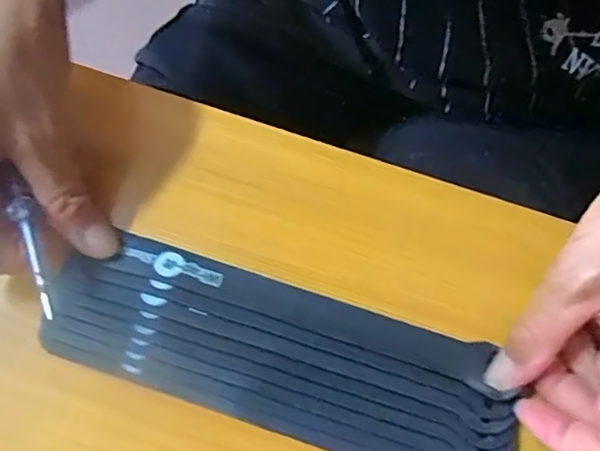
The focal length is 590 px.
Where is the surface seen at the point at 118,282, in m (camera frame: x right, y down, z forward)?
(-0.079, 0.025, 0.257)

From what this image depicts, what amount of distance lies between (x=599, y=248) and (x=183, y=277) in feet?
0.543

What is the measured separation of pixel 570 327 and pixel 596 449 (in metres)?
0.043

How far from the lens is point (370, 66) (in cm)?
37.6

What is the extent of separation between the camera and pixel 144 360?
24.8 cm

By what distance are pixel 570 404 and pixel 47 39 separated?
0.250 m

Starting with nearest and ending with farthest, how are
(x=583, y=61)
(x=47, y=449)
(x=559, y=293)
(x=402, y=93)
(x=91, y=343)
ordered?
1. (x=559, y=293)
2. (x=91, y=343)
3. (x=47, y=449)
4. (x=583, y=61)
5. (x=402, y=93)

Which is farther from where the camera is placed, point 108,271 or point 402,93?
point 402,93

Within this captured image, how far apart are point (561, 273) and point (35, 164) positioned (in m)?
0.207

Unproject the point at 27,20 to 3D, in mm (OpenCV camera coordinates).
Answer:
(-99, -75, 215)

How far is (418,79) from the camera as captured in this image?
35.9cm

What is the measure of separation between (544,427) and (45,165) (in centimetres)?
22.2

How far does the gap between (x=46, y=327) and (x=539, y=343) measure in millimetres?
201

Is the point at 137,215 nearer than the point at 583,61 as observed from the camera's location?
Yes

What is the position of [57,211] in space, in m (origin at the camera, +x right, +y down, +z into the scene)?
(-0.101, -0.006, 0.245)

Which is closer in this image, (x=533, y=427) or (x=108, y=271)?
(x=533, y=427)

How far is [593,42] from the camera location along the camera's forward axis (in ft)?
1.047

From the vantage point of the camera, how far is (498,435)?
0.241m

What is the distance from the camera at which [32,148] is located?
0.230 meters

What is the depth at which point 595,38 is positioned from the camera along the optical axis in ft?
1.044

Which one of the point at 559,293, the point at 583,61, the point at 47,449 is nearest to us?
the point at 559,293

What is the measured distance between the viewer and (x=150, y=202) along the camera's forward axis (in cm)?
27.5

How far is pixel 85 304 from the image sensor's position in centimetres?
25.3
